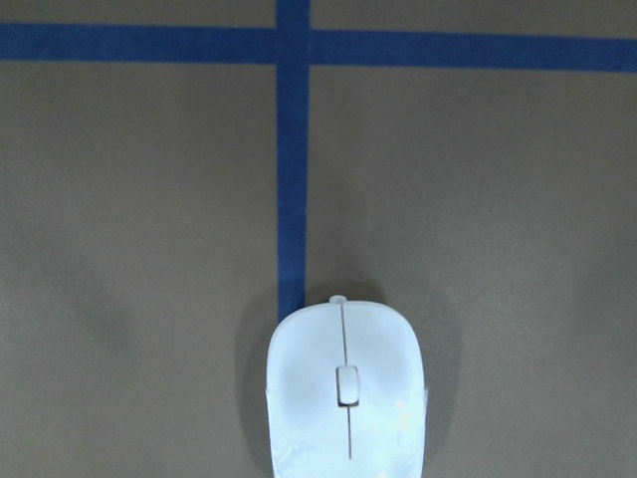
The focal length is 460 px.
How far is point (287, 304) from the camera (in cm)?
17.0
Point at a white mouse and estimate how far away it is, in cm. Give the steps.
Location: (345, 390)
Endpoints: (267, 386), (424, 386)
Span in the image = 424 - 267 = 157 px
True span ~ 5.6 cm
Depth = focal length * true span / span in the image = 460 * 5.6 / 157 = 16.4 cm
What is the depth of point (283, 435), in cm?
16.4
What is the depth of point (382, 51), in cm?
13.9
